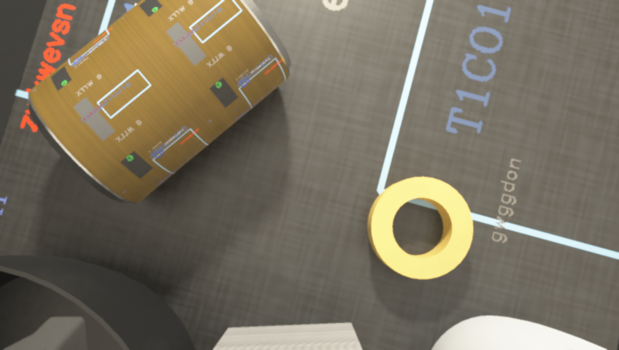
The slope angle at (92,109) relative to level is 2°.
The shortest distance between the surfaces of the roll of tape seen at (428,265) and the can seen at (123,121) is 7.9 cm.
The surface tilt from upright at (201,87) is 52°.
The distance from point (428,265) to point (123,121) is 16.8 cm.
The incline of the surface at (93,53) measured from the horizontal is 35°.
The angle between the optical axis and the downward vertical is 4°.
